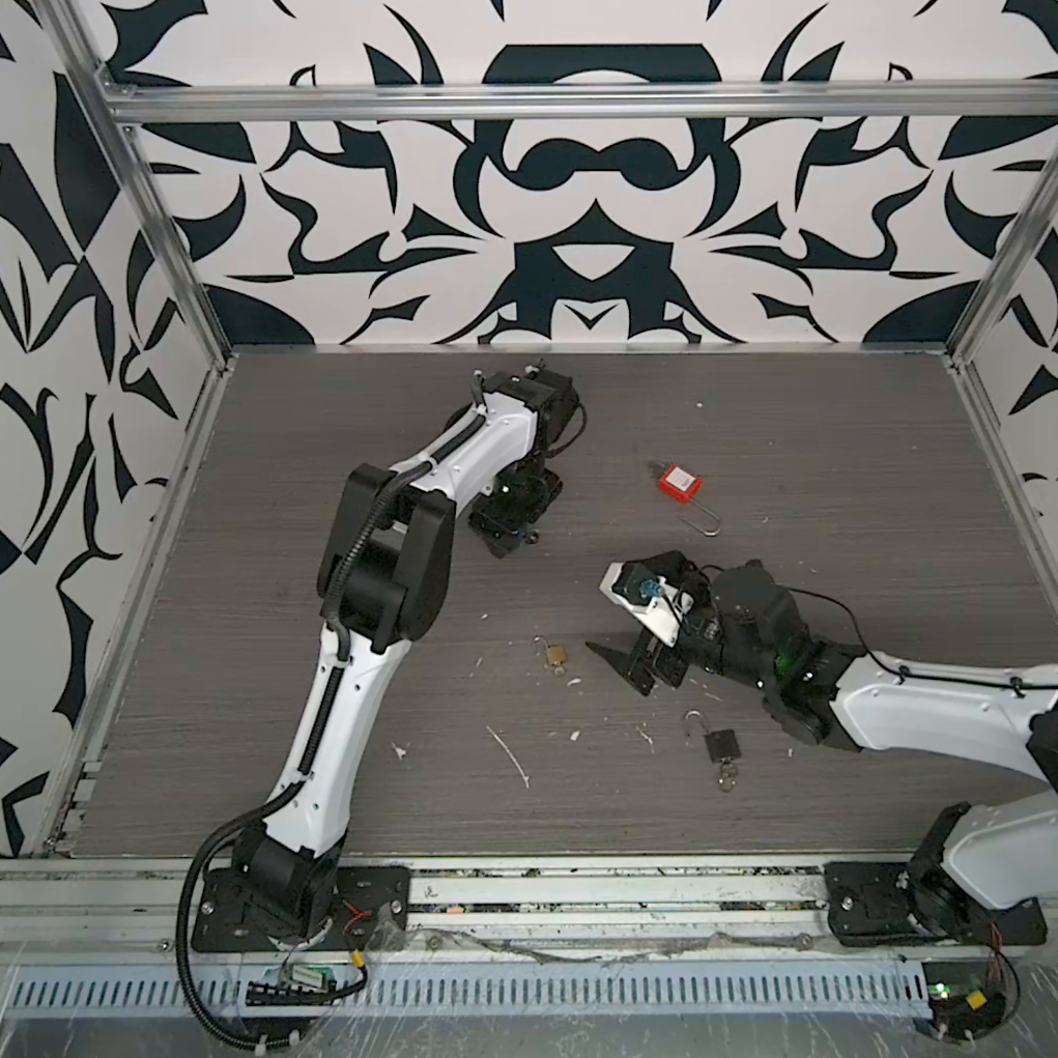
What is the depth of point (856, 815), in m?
0.818
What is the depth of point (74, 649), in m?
0.912
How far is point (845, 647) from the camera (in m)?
0.677
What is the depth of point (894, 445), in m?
1.134
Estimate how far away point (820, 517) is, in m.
1.051
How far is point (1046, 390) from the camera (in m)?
1.089
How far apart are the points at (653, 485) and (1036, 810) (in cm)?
58.9
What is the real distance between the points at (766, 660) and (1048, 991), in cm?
41.9
